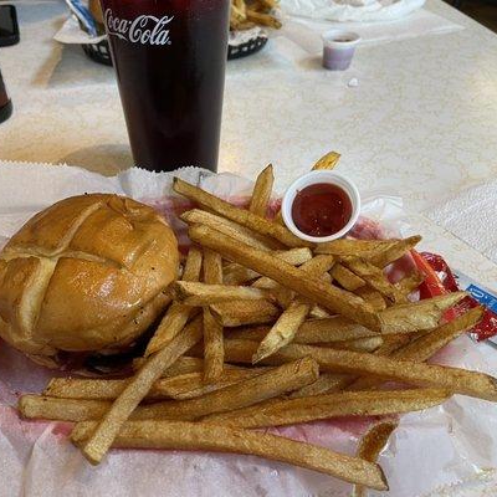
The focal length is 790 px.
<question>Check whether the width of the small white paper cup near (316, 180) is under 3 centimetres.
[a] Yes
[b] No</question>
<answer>b</answer>
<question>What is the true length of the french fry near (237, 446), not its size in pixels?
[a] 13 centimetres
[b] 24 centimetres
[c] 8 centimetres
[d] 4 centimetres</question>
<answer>a</answer>
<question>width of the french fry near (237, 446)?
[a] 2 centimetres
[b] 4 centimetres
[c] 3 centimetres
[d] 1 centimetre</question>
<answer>d</answer>
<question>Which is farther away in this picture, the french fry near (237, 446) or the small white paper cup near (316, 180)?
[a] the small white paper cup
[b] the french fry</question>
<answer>a</answer>
